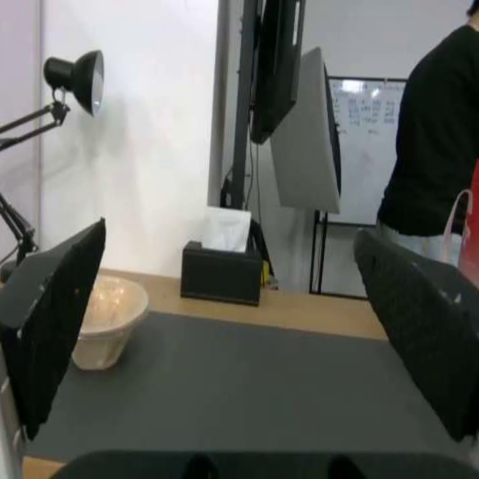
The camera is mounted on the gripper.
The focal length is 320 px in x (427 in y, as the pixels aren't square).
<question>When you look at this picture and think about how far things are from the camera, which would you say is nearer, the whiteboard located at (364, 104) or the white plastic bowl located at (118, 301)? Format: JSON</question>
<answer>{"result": "white plastic bowl"}</answer>
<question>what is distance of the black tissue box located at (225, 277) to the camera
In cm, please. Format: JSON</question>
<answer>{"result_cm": 79.5}</answer>
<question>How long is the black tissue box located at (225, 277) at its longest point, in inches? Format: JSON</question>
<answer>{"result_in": 7.7}</answer>
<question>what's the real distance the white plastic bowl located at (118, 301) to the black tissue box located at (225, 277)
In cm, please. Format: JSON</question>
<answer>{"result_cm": 29.1}</answer>
